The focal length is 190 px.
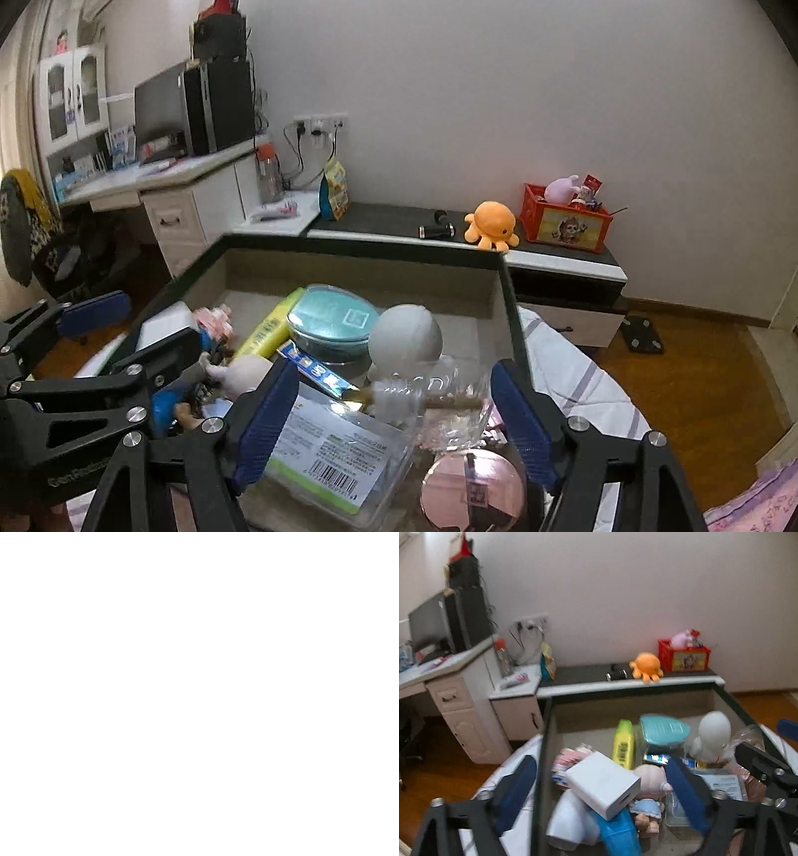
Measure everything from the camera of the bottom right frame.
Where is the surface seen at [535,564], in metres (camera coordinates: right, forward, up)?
(-0.395, 0.913, 0.821)

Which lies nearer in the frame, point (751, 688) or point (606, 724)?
point (606, 724)

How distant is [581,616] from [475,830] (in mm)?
1210

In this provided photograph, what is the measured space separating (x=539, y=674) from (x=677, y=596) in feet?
3.469

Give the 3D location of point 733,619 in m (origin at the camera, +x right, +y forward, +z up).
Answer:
(1.094, 1.133, 0.629)

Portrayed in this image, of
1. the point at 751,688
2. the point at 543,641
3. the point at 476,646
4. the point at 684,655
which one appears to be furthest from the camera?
the point at 751,688

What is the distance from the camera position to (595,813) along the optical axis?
12.4 cm

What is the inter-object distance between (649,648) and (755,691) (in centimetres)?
140.5

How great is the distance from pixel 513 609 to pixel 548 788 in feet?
3.981

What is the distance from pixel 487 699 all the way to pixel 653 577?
1.272 meters

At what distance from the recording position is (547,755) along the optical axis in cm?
20.1

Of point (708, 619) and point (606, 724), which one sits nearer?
point (606, 724)

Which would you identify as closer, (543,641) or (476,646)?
(476,646)

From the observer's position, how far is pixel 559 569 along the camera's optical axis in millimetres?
947

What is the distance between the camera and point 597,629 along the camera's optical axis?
1.167 m

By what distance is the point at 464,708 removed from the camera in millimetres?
795

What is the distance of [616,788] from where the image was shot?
11.4 cm

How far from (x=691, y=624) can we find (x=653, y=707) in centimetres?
119.4

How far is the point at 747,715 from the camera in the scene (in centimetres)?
19.4

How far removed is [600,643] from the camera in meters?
1.218

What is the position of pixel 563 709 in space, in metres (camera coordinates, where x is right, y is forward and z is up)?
(-0.051, 0.269, -0.023)

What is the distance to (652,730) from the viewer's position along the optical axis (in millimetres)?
215

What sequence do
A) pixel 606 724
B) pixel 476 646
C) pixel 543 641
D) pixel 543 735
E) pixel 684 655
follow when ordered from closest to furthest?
pixel 543 735 < pixel 606 724 < pixel 476 646 < pixel 684 655 < pixel 543 641
